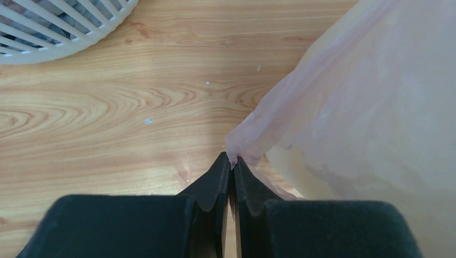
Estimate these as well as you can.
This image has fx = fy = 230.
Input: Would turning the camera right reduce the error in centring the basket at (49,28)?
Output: No
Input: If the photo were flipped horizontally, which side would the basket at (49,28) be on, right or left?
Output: Right
